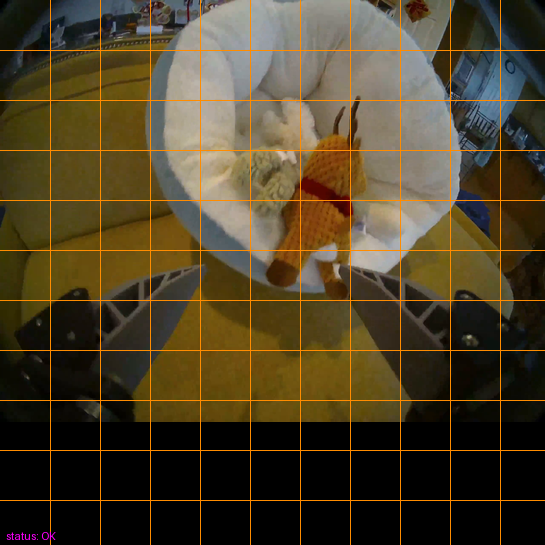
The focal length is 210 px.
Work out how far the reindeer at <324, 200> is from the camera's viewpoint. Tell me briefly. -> About 8.1in.
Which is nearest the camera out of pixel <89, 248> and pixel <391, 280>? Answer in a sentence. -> Pixel <391, 280> is nearer the lens.
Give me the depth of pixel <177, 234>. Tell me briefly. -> 14.4in or so.
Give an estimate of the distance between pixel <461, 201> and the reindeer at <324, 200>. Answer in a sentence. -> My estimate is 108.5in.
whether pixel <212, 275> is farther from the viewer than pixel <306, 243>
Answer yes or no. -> Yes.
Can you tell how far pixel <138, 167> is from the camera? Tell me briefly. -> Roughly 14.1in.
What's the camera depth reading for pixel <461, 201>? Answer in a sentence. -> It's roughly 79.7in from the lens.
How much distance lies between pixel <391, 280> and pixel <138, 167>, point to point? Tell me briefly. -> ~16.6in
